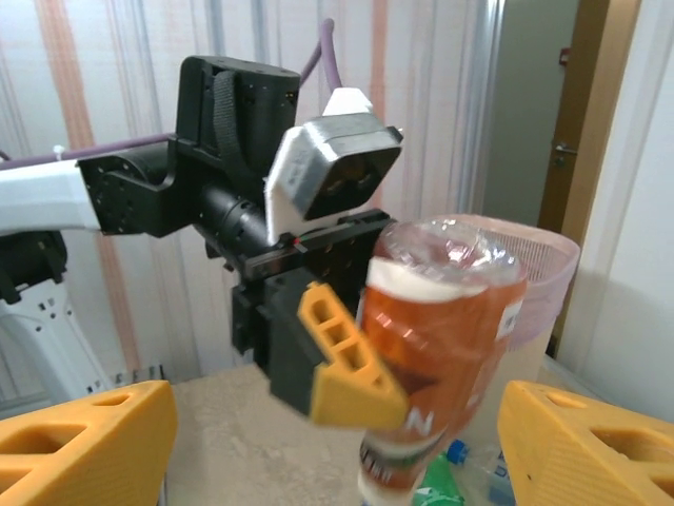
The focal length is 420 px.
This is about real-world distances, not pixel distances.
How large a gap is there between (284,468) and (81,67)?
2.213ft

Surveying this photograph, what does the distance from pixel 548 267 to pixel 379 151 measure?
58.0 centimetres

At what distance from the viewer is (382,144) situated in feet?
0.582

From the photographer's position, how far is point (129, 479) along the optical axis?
76 mm

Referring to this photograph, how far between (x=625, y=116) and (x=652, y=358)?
1.396 feet

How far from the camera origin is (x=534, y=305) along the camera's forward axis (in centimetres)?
51.2

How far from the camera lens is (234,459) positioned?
62.7 centimetres

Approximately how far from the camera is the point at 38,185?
1.070ft

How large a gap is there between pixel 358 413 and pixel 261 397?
0.632 metres

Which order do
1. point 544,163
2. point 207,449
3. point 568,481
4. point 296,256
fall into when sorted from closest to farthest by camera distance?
point 568,481 → point 296,256 → point 207,449 → point 544,163

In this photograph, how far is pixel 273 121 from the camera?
238 mm

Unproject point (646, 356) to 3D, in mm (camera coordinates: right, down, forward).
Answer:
(556, 189, 733)

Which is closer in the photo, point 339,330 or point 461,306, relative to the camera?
point 461,306

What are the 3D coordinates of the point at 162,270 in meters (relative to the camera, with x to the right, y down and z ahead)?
(-0.322, 0.037, 0.775)

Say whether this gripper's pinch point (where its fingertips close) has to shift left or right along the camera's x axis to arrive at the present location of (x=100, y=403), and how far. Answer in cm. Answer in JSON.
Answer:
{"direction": "left", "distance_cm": 4.6}

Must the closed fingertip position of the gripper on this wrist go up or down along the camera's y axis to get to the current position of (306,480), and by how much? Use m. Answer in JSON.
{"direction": "down", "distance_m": 0.295}

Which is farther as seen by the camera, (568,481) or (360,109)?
(360,109)

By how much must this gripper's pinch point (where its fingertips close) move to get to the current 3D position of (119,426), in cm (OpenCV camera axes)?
(-3.8, -0.3, -2.2)

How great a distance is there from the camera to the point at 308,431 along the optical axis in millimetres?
674

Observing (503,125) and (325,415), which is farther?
(503,125)

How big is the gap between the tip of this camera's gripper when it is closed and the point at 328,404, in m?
0.079

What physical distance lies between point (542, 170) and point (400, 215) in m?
1.661

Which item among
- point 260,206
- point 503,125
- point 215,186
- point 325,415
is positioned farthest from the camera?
point 503,125

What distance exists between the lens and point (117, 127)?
0.669 meters

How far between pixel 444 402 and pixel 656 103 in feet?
2.465

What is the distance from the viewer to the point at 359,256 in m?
0.232

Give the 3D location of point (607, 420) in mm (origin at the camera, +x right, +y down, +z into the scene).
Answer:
(48, 30, 72)
